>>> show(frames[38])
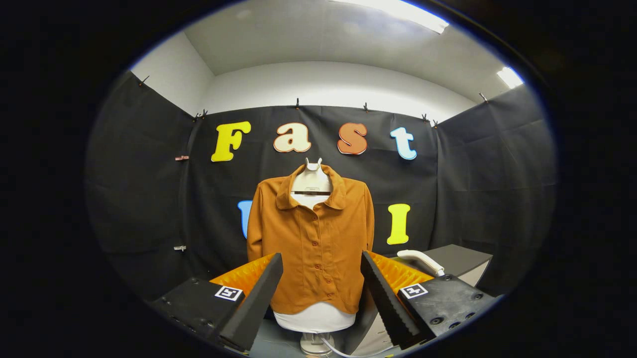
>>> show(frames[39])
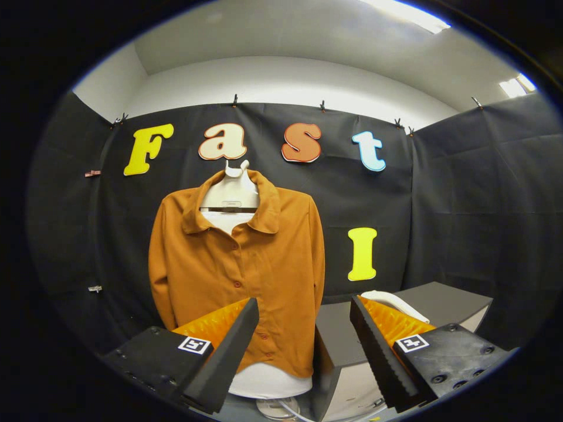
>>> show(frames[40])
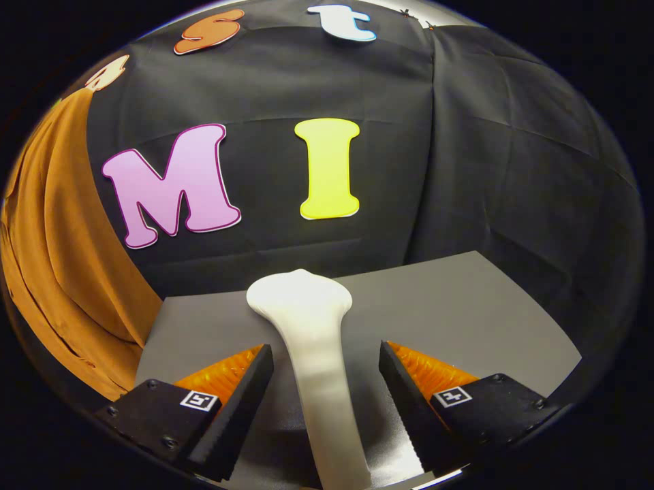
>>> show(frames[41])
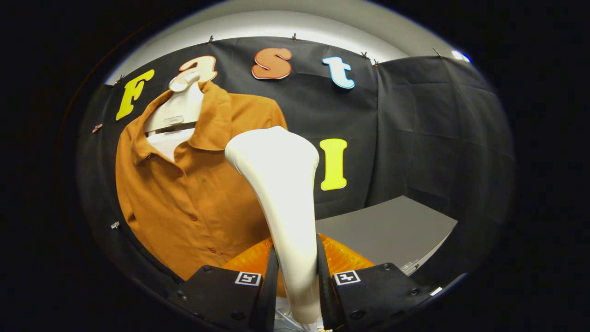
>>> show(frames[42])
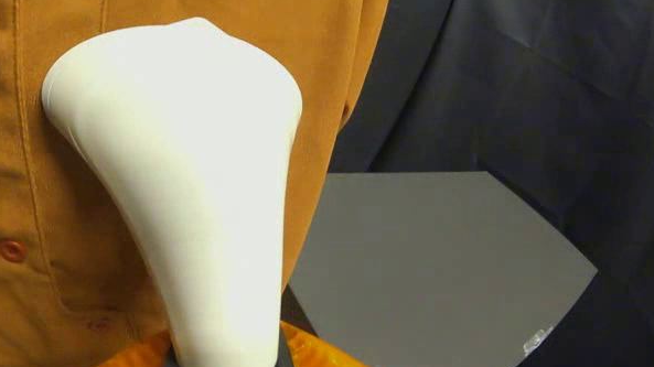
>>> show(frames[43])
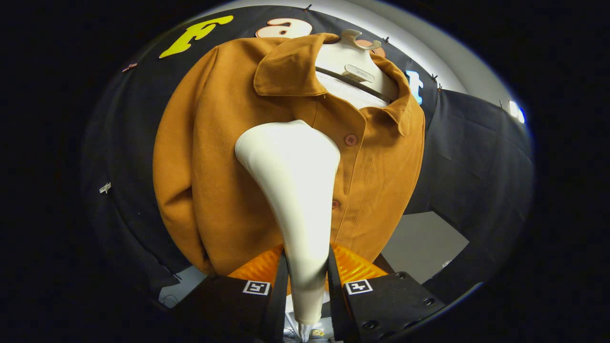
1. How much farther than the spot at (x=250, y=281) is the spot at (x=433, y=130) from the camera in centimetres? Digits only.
74.3
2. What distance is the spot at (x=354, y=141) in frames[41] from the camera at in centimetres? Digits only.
87.3
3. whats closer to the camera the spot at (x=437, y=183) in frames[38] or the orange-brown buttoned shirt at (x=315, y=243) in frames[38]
orange-brown buttoned shirt at (x=315, y=243) in frames[38]
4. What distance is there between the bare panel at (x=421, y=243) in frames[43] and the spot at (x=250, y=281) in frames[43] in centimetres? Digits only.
45.6
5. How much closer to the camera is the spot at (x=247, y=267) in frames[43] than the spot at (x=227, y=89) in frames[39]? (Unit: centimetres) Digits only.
85.2
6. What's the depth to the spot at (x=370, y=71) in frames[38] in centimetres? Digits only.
121.0
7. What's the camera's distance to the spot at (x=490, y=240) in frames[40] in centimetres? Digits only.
64.4
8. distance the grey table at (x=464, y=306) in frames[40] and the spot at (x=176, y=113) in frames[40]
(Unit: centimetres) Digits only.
73.5
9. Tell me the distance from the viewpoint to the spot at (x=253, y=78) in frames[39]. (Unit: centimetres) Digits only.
98.0
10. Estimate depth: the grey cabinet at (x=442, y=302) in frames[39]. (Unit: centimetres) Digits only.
37.3
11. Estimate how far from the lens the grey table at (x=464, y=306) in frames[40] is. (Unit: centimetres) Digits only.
22.4
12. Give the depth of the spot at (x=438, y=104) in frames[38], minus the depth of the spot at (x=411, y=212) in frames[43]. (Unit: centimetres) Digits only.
28.6
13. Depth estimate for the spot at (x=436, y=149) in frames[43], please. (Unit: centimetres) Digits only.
82.1
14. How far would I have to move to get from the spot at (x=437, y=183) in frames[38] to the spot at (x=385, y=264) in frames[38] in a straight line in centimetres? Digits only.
130.4
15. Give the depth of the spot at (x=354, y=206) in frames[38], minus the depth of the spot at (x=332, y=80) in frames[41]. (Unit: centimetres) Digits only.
-18.6
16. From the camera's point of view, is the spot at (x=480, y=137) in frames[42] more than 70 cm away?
Yes
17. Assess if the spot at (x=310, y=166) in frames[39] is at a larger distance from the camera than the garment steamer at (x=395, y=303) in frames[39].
Yes
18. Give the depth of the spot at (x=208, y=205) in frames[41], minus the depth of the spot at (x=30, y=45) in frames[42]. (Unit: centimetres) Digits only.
14.3
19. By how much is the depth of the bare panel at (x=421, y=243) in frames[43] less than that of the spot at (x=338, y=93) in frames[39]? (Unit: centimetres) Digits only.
75.6
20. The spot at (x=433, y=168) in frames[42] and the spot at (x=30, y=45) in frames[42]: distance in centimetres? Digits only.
113.6
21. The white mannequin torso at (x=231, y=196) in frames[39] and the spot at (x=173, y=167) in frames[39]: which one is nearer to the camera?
white mannequin torso at (x=231, y=196) in frames[39]
